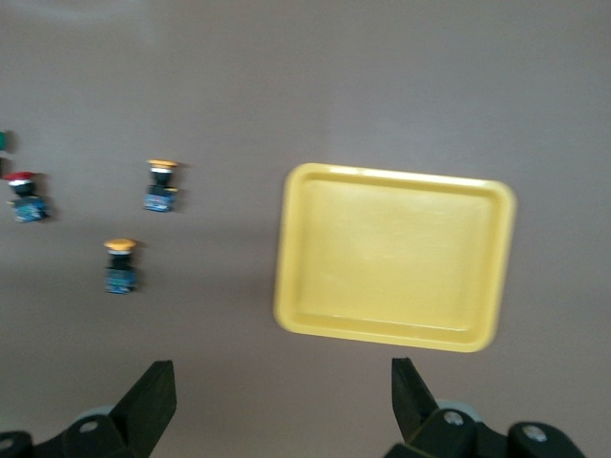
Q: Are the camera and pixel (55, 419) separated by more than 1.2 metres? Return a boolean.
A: false
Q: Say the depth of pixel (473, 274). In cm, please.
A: 57.6 centimetres
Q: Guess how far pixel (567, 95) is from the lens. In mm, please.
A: 536 millimetres
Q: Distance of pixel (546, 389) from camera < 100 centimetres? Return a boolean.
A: true
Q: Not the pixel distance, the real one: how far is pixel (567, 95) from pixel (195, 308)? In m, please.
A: 0.661 metres
